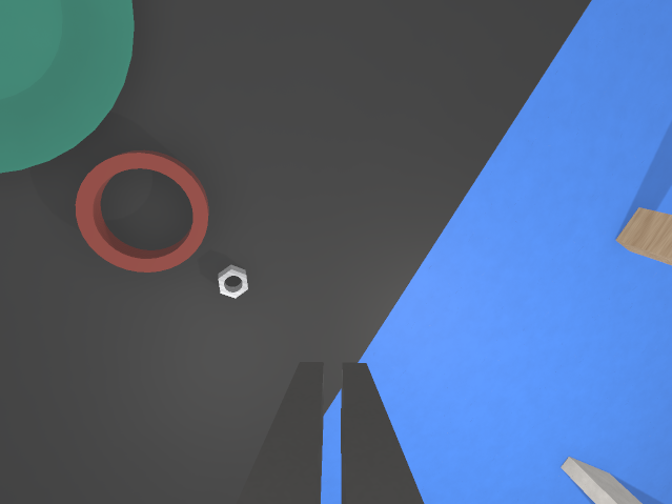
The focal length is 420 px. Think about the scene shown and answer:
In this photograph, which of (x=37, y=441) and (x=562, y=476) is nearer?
(x=37, y=441)

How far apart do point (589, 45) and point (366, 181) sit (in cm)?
117.8

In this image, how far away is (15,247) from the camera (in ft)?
1.148

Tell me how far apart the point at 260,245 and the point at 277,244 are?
0.016m

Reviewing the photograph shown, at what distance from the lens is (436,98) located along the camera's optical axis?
0.403 m

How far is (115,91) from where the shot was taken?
1.038ft

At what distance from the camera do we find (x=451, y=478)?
1613 mm

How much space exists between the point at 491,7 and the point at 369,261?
0.869 feet

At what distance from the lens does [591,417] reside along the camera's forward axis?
1.714 m

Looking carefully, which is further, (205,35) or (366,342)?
(366,342)

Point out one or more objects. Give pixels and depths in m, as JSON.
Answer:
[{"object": "nut", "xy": [235, 289], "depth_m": 0.402}]

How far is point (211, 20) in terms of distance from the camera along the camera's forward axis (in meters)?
0.336

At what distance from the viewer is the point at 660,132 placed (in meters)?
1.364

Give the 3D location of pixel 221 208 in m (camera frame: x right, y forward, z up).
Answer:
(-0.105, 0.383, 0.039)

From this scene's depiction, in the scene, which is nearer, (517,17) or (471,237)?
(517,17)

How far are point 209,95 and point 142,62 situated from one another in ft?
0.179

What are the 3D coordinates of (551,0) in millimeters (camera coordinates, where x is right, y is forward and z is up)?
(207, 403, 241)

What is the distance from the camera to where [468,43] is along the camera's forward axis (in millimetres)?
395
